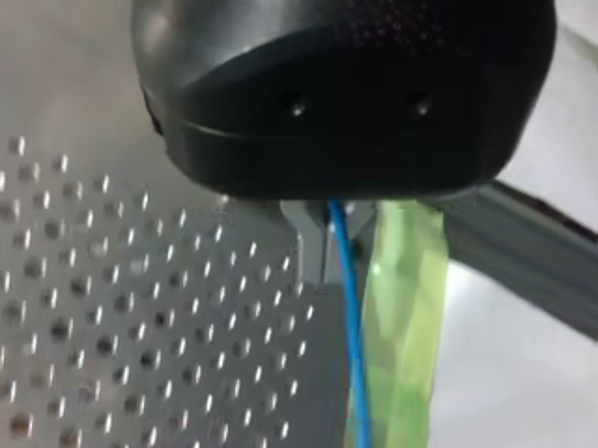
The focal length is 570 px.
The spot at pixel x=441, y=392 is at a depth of 32 centimeters.
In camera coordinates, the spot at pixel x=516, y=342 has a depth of 35 centimeters.
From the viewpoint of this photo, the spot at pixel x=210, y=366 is 26 centimeters away.
